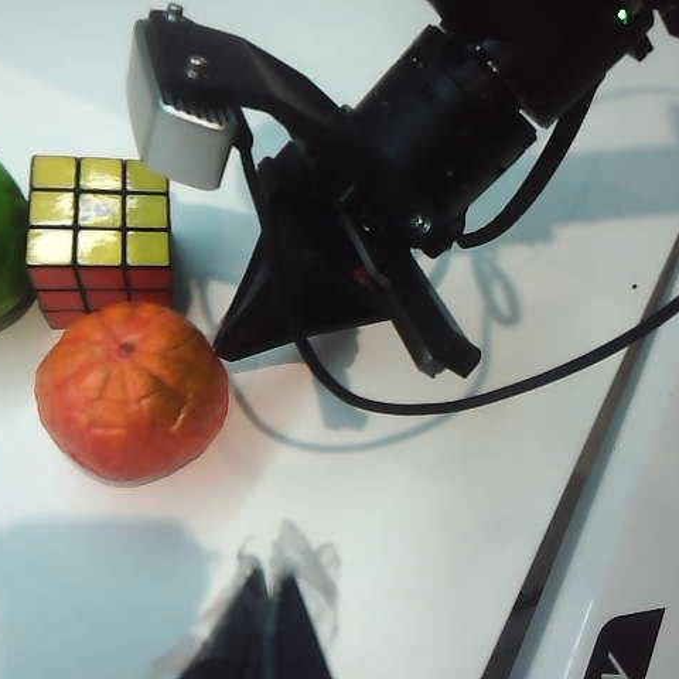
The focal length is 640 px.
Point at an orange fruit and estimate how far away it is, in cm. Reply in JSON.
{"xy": [132, 382], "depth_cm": 23.7}
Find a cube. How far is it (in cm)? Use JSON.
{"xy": [98, 215], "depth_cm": 27.2}
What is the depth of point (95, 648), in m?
0.26
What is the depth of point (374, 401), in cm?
32.6
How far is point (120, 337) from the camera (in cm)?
24.0
